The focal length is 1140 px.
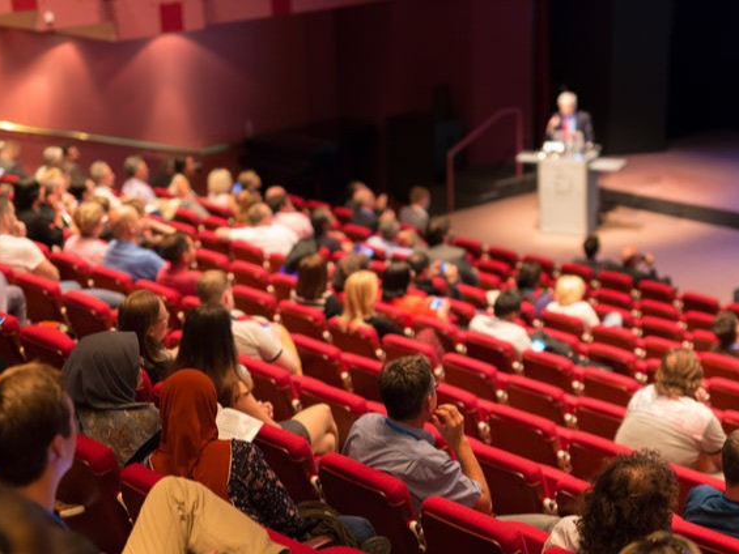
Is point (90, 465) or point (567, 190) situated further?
point (567, 190)

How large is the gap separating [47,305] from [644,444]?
3.30 m

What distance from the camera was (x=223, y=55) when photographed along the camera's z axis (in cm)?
1348

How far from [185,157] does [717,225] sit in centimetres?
604

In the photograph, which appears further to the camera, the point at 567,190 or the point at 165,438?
the point at 567,190

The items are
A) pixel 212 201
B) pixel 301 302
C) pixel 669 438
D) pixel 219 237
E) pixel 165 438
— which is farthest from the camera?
pixel 212 201

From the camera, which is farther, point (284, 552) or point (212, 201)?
point (212, 201)

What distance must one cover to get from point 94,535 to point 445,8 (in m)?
11.1

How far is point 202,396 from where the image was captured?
3432 millimetres

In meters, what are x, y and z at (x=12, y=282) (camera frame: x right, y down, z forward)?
(-2.02, 0.03, 6.45)

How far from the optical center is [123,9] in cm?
1076

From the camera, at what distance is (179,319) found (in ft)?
21.1

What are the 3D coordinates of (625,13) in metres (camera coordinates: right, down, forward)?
(3.27, -3.36, 14.47)

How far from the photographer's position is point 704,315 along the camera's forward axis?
8.48m

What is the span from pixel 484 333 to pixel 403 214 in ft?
15.1

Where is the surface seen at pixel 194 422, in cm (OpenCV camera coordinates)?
(-53, 44, 345)

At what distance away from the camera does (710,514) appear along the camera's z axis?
3.92m

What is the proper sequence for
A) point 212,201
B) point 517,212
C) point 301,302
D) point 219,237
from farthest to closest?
point 517,212 → point 212,201 → point 219,237 → point 301,302

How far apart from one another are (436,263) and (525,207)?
16.5 feet

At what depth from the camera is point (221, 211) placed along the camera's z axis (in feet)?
35.1

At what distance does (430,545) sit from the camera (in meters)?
3.68

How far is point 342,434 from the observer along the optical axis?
16.9ft

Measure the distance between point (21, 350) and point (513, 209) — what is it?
29.4ft
